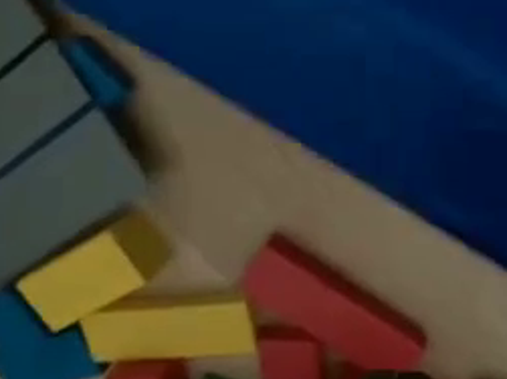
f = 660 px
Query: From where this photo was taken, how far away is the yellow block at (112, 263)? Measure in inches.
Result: That's 12.0 in.
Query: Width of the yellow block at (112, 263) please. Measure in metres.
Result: I'd estimate 0.031 m.
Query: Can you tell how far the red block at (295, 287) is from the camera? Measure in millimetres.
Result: Looks like 304 mm.
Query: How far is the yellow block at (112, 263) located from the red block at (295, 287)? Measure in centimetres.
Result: They're about 8.7 cm apart.
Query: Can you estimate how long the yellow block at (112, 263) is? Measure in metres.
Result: Looks like 0.072 m.
